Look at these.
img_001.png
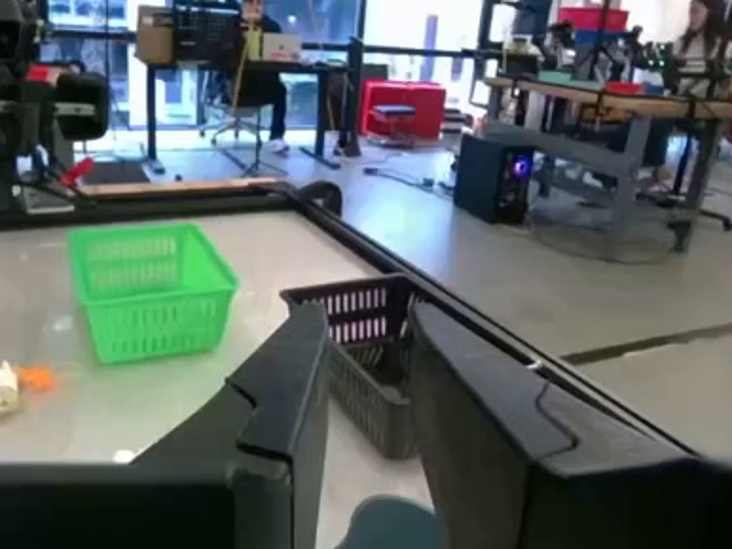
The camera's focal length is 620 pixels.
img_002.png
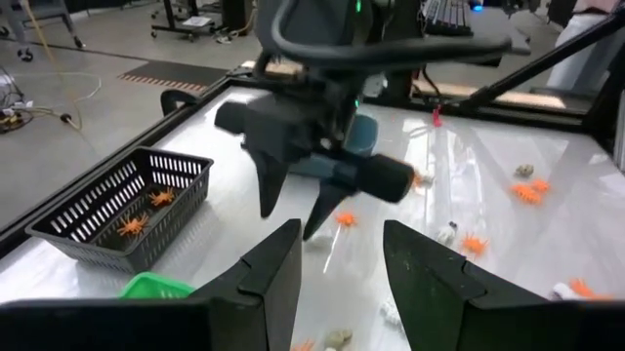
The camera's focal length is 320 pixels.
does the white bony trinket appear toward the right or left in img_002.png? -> Right.
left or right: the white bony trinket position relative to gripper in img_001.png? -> Left.
